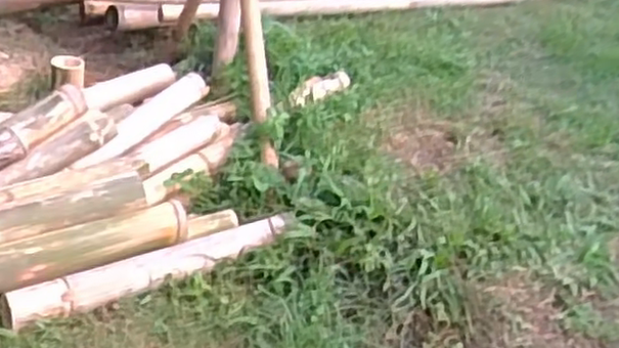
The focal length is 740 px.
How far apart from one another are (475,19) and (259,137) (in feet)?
4.343

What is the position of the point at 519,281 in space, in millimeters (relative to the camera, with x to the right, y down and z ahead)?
(362, 187, 1292)

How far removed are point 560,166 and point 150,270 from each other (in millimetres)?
962

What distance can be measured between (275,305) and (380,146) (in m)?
0.562

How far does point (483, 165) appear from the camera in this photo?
1625 millimetres

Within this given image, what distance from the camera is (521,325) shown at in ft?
3.897

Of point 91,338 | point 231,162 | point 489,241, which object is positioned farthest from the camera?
point 231,162

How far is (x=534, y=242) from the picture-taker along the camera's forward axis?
1380mm

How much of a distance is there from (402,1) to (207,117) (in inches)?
49.54

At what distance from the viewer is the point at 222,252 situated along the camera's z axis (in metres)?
1.330

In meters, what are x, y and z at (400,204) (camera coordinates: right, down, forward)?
(0.176, 0.058, 1.438)

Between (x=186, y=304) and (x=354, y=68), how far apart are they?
92.6 centimetres

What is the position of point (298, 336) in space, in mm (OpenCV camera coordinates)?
(-18, 251, 1143)

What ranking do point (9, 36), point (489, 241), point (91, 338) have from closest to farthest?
point (91, 338), point (489, 241), point (9, 36)

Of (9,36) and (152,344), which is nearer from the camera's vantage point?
(152,344)

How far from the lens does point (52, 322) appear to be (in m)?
1.128

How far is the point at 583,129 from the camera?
6.126ft

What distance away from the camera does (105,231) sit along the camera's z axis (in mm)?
1209

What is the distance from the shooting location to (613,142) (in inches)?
72.54

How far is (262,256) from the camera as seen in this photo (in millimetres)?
1332

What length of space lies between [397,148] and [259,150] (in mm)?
333

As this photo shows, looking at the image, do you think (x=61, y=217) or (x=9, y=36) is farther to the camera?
(x=9, y=36)

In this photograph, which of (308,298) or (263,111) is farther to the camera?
(263,111)
